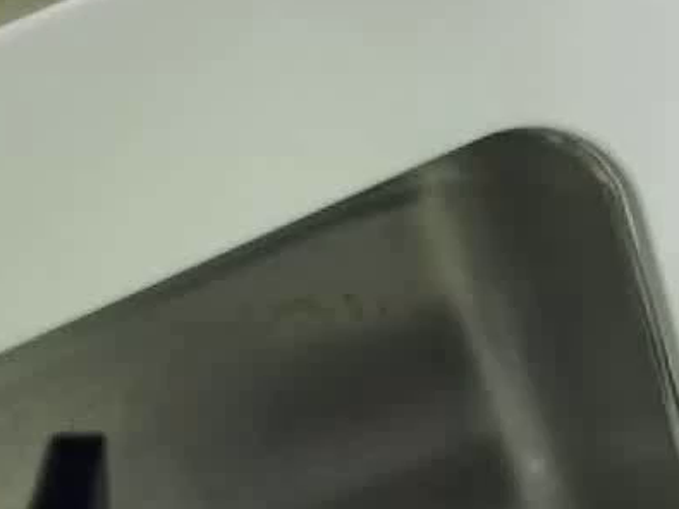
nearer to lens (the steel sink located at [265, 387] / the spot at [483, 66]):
the spot at [483, 66]
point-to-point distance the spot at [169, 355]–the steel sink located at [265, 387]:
47 mm
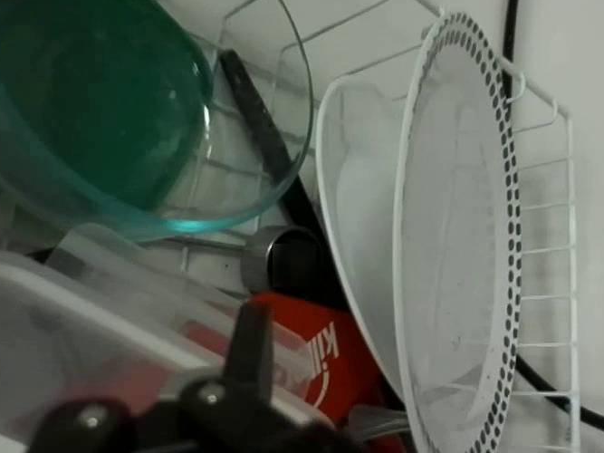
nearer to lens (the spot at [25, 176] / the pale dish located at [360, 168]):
the spot at [25, 176]
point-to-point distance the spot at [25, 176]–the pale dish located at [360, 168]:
209 mm
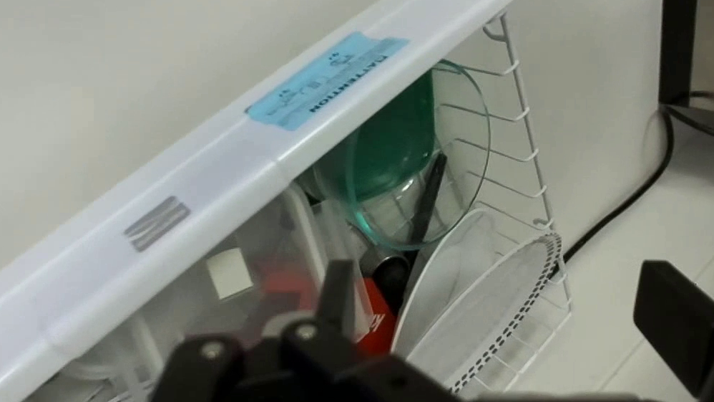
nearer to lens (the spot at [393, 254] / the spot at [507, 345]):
the spot at [393, 254]
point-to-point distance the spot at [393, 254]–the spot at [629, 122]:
433 mm
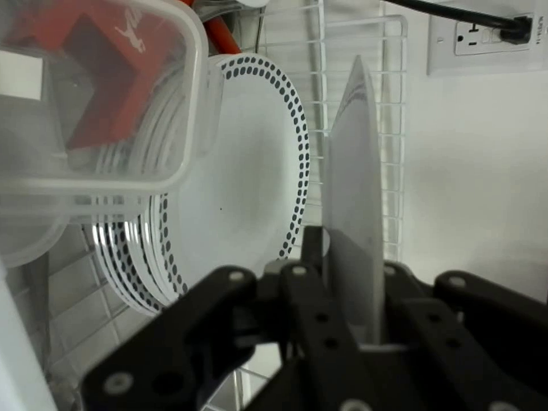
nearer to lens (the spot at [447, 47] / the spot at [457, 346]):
the spot at [457, 346]
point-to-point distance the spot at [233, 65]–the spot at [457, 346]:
347 mm
